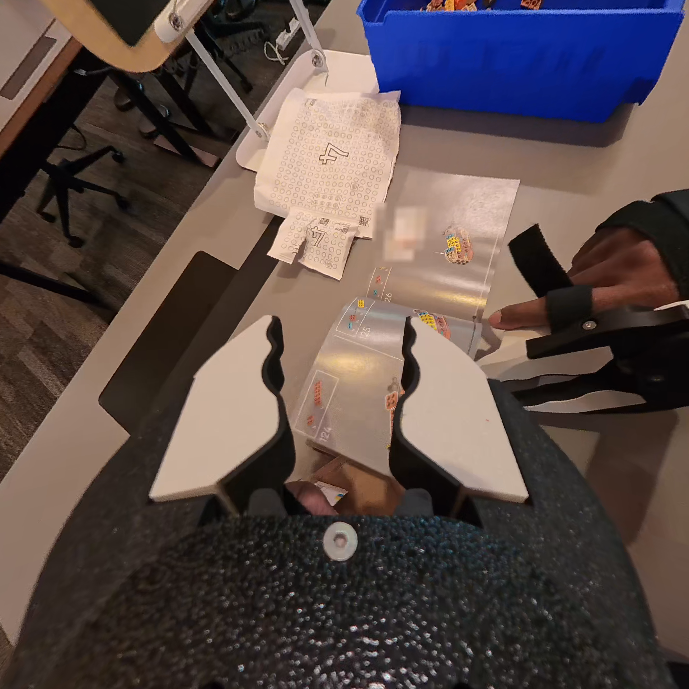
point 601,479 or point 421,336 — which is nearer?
point 421,336

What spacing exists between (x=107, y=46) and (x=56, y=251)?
2269mm

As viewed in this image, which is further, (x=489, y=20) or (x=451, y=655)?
(x=489, y=20)

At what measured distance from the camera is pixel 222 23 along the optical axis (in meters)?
1.74

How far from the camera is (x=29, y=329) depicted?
5.704 feet

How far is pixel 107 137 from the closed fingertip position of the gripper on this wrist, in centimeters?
285.7

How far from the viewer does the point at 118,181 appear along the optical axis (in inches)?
72.94

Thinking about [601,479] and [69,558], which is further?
[601,479]

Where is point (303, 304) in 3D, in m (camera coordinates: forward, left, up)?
(0.358, 0.051, 0.050)

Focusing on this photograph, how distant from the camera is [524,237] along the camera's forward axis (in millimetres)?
197

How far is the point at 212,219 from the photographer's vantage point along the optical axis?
16.87 inches

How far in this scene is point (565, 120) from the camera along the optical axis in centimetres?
32.9

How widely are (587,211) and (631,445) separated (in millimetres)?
231

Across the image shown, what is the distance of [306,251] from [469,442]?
13.13 inches

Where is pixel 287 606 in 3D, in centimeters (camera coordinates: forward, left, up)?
(4.2, 0.8, -3.8)

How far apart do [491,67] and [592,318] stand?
31.1cm

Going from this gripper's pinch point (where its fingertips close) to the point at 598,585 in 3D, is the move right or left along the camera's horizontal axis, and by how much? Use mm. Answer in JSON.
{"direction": "right", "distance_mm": 42}

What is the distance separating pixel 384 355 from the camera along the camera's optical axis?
0.28 meters

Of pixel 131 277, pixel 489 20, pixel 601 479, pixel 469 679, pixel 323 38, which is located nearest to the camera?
pixel 469 679

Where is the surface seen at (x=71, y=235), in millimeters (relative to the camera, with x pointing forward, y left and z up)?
(1751, 1651, 658)

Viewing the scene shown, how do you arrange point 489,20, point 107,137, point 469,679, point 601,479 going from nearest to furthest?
point 469,679 < point 601,479 < point 489,20 < point 107,137

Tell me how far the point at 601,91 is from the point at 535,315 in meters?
0.28

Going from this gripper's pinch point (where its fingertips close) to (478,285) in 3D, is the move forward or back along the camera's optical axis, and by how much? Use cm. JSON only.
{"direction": "forward", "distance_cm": 15.4}

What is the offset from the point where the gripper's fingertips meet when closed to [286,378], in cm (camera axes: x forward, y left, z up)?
(19.8, 6.8, -5.1)

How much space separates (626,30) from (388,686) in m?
0.43

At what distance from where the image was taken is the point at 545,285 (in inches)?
7.86

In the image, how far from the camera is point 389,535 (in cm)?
5.0
